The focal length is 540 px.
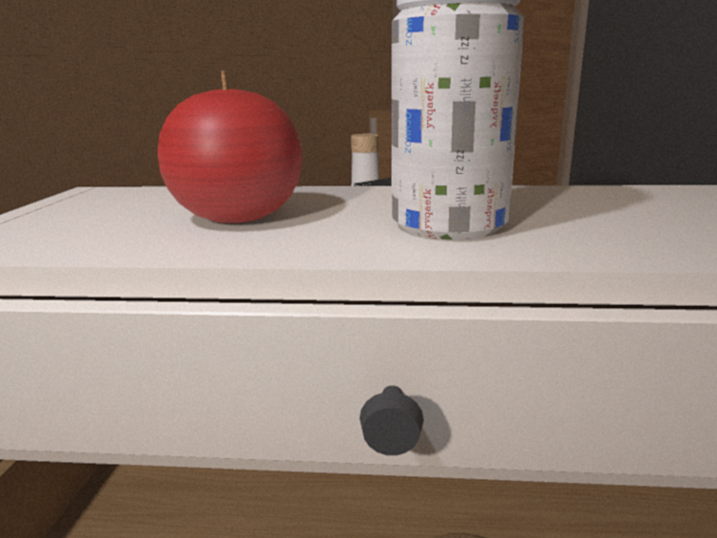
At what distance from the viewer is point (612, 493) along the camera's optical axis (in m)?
0.376

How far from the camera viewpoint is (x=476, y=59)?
0.247 metres

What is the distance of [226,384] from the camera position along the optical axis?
0.845 feet

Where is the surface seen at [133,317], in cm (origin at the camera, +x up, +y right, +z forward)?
(-2.3, -10.4, 24.9)

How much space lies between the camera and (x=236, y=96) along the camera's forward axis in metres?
0.292

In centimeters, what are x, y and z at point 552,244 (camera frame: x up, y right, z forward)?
(1.2, 9.8, 27.2)

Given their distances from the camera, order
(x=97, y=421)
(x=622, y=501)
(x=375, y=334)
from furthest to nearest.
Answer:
(x=622, y=501)
(x=97, y=421)
(x=375, y=334)

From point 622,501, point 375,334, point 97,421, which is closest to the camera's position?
point 375,334

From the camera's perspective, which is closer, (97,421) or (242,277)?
(242,277)

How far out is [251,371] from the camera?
25.4 cm

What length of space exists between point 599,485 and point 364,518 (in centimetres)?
16.9

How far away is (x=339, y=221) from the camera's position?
1.056ft

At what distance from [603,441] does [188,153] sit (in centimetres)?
24.8

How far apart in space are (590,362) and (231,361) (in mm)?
162

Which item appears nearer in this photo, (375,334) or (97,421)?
(375,334)

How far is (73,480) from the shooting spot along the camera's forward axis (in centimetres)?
38.3

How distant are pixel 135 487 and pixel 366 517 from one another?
170mm

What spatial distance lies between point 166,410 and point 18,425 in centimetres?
8.1

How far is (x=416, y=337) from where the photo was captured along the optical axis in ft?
0.789

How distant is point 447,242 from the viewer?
27.9 cm

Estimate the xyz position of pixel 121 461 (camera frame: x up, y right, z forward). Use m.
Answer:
(-0.105, -0.129, 0.295)

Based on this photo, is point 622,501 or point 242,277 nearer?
point 242,277

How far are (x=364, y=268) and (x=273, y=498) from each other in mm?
218
